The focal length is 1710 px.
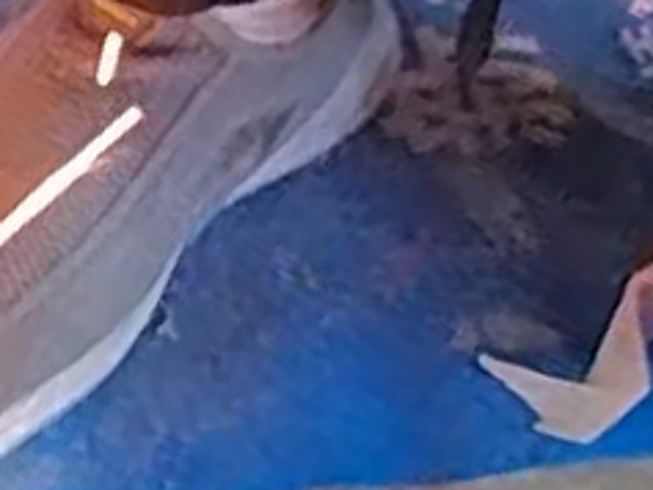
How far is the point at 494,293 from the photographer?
55.6 centimetres

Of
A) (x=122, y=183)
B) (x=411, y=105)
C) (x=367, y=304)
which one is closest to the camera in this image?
(x=122, y=183)

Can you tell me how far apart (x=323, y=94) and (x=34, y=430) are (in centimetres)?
14.8

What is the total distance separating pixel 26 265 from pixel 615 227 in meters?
0.209

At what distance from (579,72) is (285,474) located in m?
0.217

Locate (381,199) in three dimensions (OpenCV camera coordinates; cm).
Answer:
(1.9, -1.5, 57.9)

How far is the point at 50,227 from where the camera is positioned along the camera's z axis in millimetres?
484

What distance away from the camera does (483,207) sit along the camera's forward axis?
1.913 feet

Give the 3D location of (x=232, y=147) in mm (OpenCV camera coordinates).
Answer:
(-28, -29, 514)

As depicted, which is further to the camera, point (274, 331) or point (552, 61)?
point (552, 61)

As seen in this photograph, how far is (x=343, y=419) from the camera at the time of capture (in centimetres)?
51.3

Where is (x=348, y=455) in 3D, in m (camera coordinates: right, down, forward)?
(0.006, 0.062, 0.505)

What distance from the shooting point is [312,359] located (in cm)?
52.9

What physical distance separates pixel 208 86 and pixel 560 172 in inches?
6.05

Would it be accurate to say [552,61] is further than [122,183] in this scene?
Yes

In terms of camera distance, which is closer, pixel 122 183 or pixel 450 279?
pixel 122 183

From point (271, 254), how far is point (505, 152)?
0.100 meters

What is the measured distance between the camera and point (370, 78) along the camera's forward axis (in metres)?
0.590

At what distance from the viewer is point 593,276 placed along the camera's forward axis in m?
0.564

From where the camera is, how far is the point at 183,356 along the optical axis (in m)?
0.523

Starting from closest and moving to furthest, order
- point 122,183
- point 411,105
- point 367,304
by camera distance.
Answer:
point 122,183 → point 367,304 → point 411,105

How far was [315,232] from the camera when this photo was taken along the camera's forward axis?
0.564 m

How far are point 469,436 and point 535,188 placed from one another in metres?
0.115
